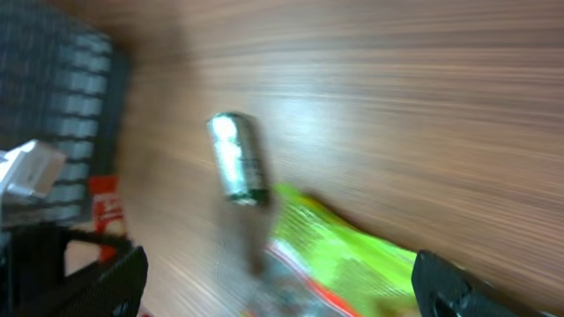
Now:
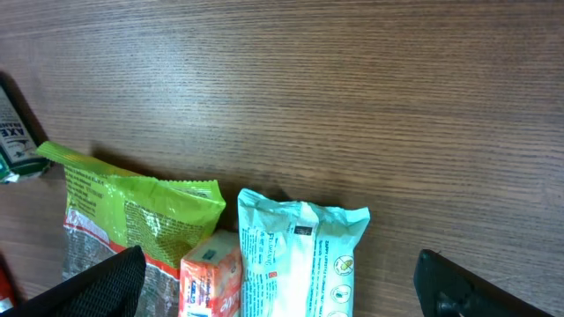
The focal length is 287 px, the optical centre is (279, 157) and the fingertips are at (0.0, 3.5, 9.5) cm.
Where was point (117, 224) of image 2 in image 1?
[325, 267]
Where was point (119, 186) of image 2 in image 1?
[340, 236]
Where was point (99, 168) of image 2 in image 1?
[322, 215]
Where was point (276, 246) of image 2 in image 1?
out of view
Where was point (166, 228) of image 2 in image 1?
[378, 289]
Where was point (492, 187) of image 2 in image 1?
out of view
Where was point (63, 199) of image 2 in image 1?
[267, 227]
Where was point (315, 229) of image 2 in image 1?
out of view
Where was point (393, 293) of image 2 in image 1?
out of view
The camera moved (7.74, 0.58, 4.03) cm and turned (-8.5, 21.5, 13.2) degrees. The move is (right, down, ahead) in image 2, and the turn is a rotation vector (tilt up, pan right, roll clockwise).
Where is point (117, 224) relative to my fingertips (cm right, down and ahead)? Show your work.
Match in image 1: (325, 267)
Lens distortion: small
With the camera's turn undone = (325, 267) rotated by (8.5, -21.5, -13.2) degrees = (235, 220)
Shift in x = 235 - 117 = 118 px
Pixels from centre = 235 - 279 = -44 px
Depth = (focal length × move right - pixels from centre × move ahead) / shift = (287 × 7.74 - (-44) × 4.03) / 118 = (2221.38 - (-177.32)) / 118 = 2398.7 / 118 = 20.3 cm
Right of the camera ≈ -11.6 cm
Down from the camera ≈ 4.8 cm
Offset = (right, down, depth) - fingertips = (-11.6, 4.8, 20.3) - (0.0, 3.5, 9.5) = (-11.6, 1.3, 10.8) cm
Would the fingertips close on that exact spot? no
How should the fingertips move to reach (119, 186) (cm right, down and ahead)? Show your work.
Match in image 1: (340, 236)
Lens distortion: small
With the camera's turn undone = (340, 236) rotated by (8.5, -21.5, -13.2) degrees = (243, 188)
Shift in x = 243 - 119 = 124 px
Pixels from centre = 243 - 279 = -36 px
Depth = (focal length × move right - pixels from centre × move ahead) / shift = (287 × 7.74 - (-36) × 4.03) / 124 = (2221.38 - (-145.08)) / 124 = 2366.46 / 124 = 19.1 cm
Right of the camera = (x - centre x) × depth / focal length = (119 - 279) × 19.1 / 287 = -10.6 cm
Down from the camera = (y - centre y) × depth / focal length = (186 - 157) × 19.1 / 287 = 1.9 cm
Offset = (right, down, depth) - fingertips = (-10.6, 1.9, 19.1) - (0.0, 3.5, 9.5) = (-10.6, -1.6, 9.6) cm
Would the fingertips close on that exact spot? no
